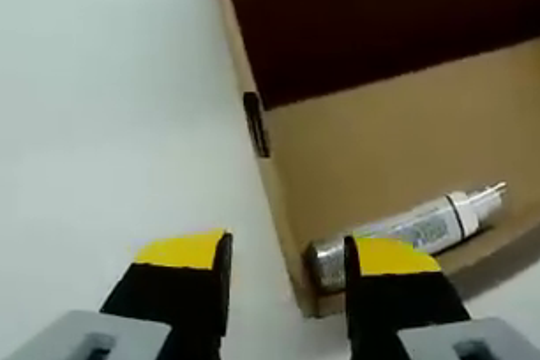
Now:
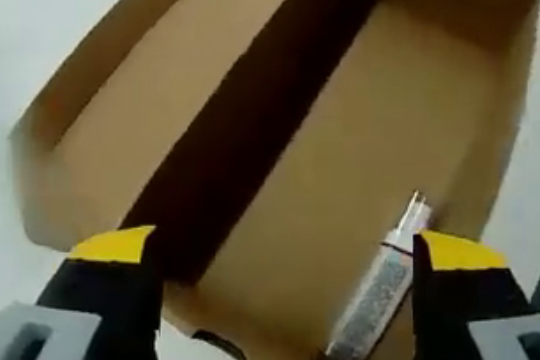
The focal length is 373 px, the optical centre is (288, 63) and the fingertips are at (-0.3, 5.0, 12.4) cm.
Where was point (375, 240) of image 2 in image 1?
[442, 190]
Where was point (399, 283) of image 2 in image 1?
[435, 238]
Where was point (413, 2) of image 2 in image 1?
out of view
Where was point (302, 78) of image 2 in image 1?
[453, 38]
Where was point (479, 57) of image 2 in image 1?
out of view
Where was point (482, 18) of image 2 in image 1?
out of view
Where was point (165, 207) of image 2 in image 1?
[277, 15]
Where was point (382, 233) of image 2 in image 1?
[451, 190]
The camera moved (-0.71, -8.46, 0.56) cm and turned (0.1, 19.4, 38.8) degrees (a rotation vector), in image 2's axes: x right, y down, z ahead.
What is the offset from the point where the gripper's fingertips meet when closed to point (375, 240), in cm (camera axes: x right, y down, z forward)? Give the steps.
In image 1: (442, 190)
Lens distortion: too large to triangulate
Estimated depth ~ 22.8 cm
Right of the camera ~ 5.9 cm
Down from the camera ~ 12.0 cm
From the fingertips = (right, down, depth) - fingertips = (5.9, 12.0, 22.8) - (-0.3, 5.0, 12.4) = (6.2, 7.0, 10.4) cm
Would the fingertips close on that exact spot? no
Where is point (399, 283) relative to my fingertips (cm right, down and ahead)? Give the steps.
In image 1: (435, 238)
Lens distortion: too large to triangulate
Estimated depth ~ 18.7 cm
Right of the camera ~ 6.6 cm
Down from the camera ~ 13.1 cm
From the fingertips = (right, down, depth) - fingertips = (6.6, 13.1, 18.7) - (-0.3, 5.0, 12.4) = (6.9, 8.1, 6.3) cm
Would the fingertips close on that exact spot? no
